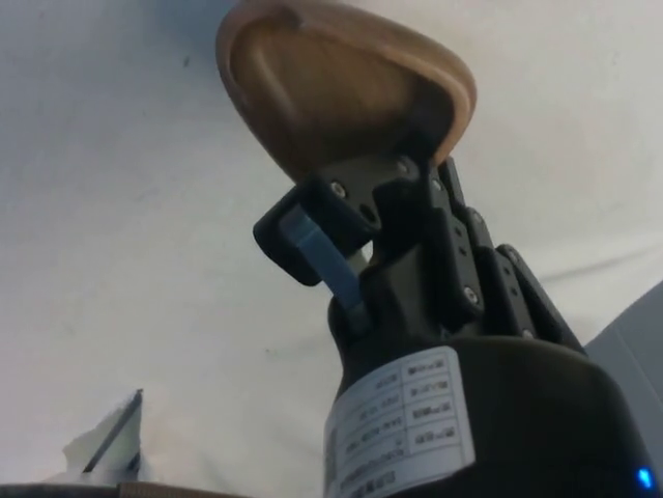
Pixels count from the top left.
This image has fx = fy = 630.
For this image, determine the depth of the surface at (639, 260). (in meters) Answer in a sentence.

The distance between the lens and the surface at (639, 260) is 0.554 metres.

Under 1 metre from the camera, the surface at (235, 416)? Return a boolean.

true

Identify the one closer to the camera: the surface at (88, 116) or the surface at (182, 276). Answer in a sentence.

Between the surface at (88, 116) and the surface at (182, 276), the one that comes first in depth is the surface at (88, 116).

